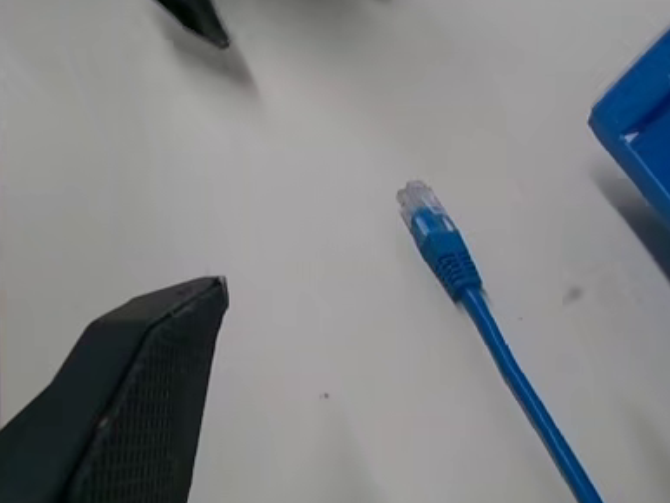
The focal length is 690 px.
1. Is the distance from the camera to the point at <358, 489> greater than the distance to the point at <415, 65>?
No
2. Give me the direct distance from the point at <96, 389> to the point at <84, 450>. (in cm) Number only.
0.8
3. Would you say the point at <280, 169> or the point at <96, 389> is farther from the camera?
point at <280, 169>
4. Is the distance from the camera to the point at <9, 56> smaller than the distance from the camera to the point at <84, 450>?
No
5. What is the distance between the camera and the point at <490, 215>, in cm? Number only.
22.3
6. Distance, the point at <490, 215> to the point at <415, 65>, in cm? Number only.
7.8
